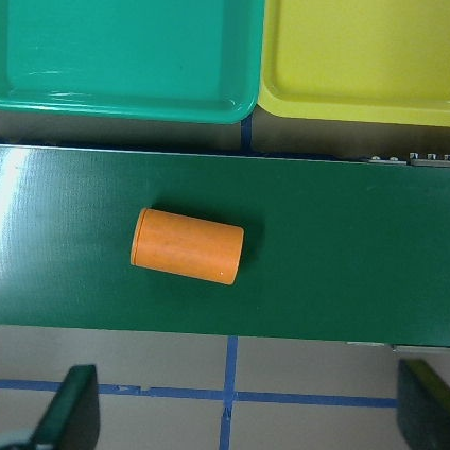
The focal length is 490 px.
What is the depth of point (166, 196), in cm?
40.5
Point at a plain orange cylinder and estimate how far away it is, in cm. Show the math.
Position in the image: (183, 245)
Endpoints: (134, 235), (239, 256)
Size in the image = sqrt((239 - 134)^2 + (256 - 235)^2) = 107 px
Physical size: about 8.1 cm
Depth = focal length * physical size / size in the image = 490 * 8.1 / 107 = 37.1 cm
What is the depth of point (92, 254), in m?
0.411
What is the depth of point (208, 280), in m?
0.388
